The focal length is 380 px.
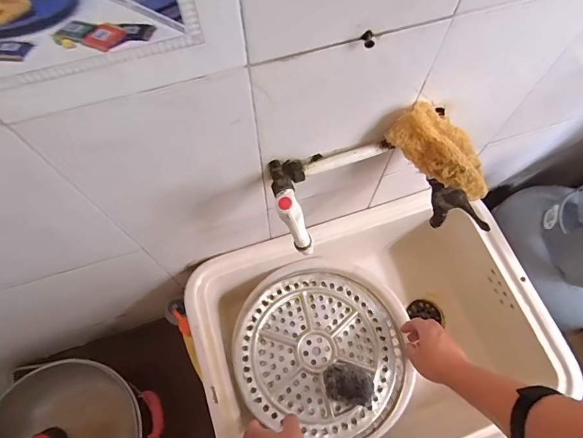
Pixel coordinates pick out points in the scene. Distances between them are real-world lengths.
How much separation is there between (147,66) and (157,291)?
75.3cm

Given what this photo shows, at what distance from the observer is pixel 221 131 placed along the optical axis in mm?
408

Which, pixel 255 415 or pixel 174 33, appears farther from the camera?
pixel 255 415

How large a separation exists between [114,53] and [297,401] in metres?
0.58

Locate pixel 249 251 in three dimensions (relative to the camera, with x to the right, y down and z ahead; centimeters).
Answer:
(-7.8, 6.2, 71.3)

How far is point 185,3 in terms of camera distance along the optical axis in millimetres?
265

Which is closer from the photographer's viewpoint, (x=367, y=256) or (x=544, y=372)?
(x=544, y=372)

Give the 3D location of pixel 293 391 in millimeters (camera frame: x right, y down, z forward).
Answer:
(4, 295, 645)

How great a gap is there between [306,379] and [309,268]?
20.4 centimetres

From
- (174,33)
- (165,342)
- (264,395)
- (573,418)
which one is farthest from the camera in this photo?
(165,342)

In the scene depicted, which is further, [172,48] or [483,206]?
[483,206]

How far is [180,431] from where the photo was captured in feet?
2.85

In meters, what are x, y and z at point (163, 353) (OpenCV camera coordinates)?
(-0.316, 0.332, 0.933)

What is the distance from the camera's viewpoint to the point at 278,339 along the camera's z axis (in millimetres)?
684

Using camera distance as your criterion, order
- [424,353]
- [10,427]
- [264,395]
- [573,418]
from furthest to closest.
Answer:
[10,427], [264,395], [424,353], [573,418]

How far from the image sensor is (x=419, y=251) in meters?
0.84

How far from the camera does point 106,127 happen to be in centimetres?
35.0

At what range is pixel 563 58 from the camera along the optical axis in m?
0.70

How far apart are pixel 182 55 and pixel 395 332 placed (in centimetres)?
60.9

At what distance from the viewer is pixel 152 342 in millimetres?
933

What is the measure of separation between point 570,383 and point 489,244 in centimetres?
26.0

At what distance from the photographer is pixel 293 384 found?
65.0 centimetres

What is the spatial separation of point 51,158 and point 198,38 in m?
0.18
